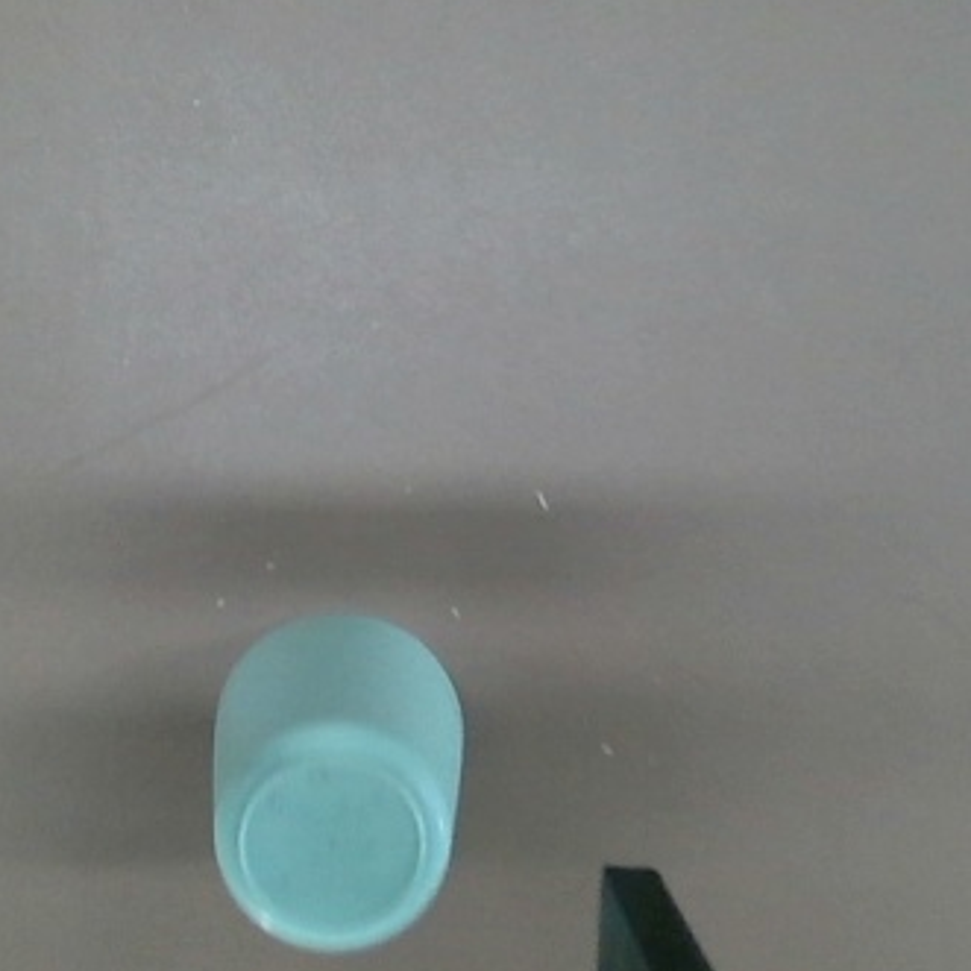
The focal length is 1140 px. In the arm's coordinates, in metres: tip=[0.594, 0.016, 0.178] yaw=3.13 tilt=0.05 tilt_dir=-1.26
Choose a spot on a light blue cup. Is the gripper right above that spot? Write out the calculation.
Light blue cup: at (338, 711)
Where the gripper would land: (312, 677)
Gap right in the image ≈ 0.008 m
Gap up in the image ≈ -0.004 m
Image right, in the arm's axes = (cos(yaw), sin(yaw)) = (cos(3.13), sin(3.13)) = (-1.000, 0.012)
Image up, in the arm's axes = (-sin(yaw), cos(yaw)) = (-0.012, -1.000)
Move = gap right * image right + gap up * image up = 0.008 * (-1.000, 0.012) + (-0.004) * (-0.012, -1.000) = (-0.008, 0.004) m
Goal = tip + move = (0.594, 0.016) + (-0.008, 0.004) = (0.586, 0.020) m
Distance to move = sqrt((-0.008)^2 + 0.004^2) = 0.009 m
Lined up (within 0.02 m)? 0.009 < 0.02, so yes
